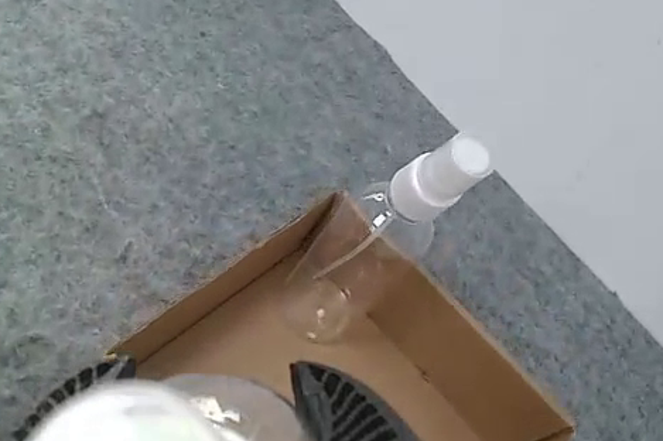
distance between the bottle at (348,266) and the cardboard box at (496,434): 5 inches
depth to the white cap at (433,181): 9 inches
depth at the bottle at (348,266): 12 inches
